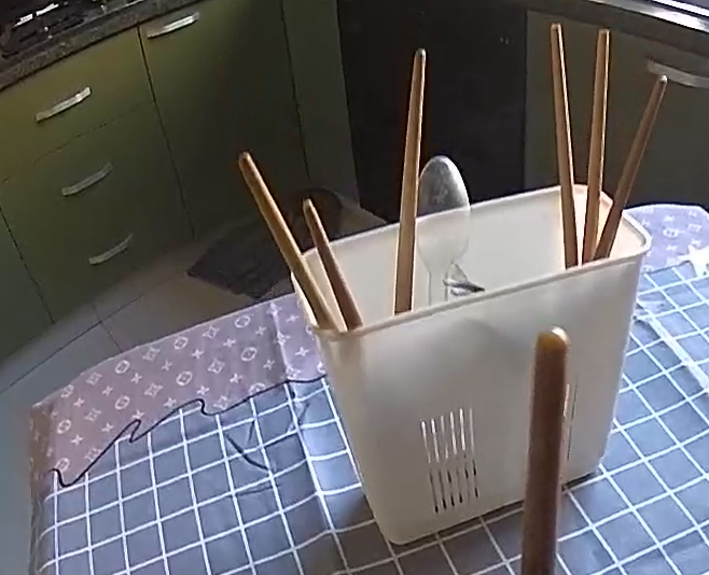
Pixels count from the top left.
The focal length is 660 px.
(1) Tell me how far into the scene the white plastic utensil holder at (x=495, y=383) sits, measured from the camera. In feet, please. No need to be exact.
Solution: 1 ft
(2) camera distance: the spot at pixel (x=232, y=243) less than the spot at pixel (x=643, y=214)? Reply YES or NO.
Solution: NO
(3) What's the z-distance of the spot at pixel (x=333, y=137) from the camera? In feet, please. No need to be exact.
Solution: 6 ft
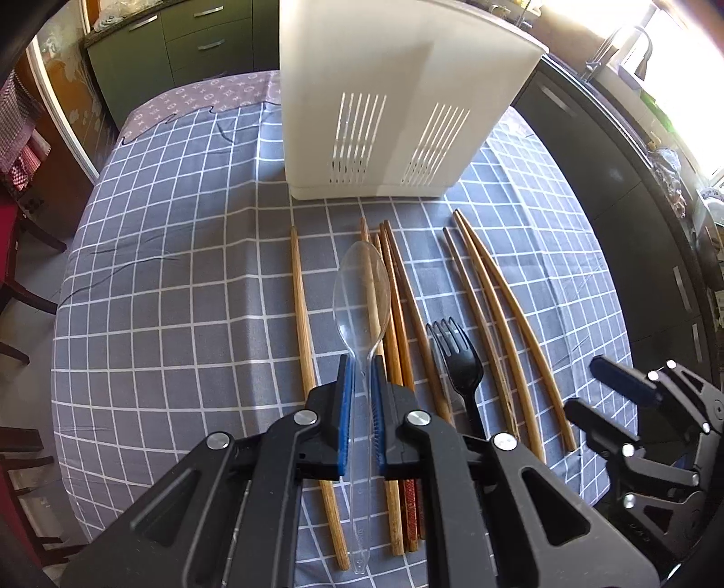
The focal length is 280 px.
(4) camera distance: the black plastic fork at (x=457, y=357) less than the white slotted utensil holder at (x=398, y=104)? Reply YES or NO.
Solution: NO
